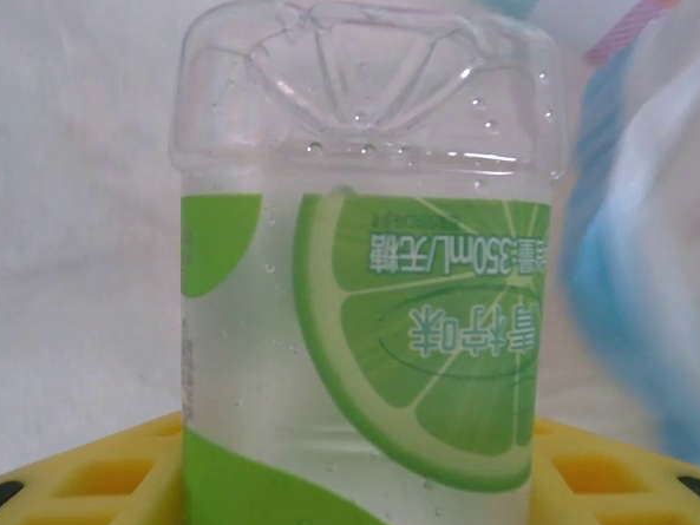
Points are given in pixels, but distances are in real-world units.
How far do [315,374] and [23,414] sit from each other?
0.253 m

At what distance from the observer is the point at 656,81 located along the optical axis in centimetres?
16.2

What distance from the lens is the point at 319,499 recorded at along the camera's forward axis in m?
0.058

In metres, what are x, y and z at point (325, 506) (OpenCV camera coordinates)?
(-0.003, 0.030, 0.057)

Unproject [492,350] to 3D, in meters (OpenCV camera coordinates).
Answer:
(0.019, 0.012, 0.063)

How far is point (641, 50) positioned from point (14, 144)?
0.344 meters

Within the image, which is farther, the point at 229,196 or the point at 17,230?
the point at 17,230

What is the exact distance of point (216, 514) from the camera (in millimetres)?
60

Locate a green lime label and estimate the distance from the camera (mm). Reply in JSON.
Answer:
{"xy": [362, 326], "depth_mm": 60}

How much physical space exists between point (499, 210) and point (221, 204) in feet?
0.124

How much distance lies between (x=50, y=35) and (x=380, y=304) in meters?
0.380

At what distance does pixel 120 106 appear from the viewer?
1.053 feet

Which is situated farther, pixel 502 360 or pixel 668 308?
pixel 668 308

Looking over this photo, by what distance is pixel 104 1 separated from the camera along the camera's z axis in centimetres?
34.8

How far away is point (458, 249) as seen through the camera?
6.2cm

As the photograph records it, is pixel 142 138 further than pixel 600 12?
No

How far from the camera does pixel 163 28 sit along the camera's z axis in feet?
1.172

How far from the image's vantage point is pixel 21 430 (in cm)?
23.5
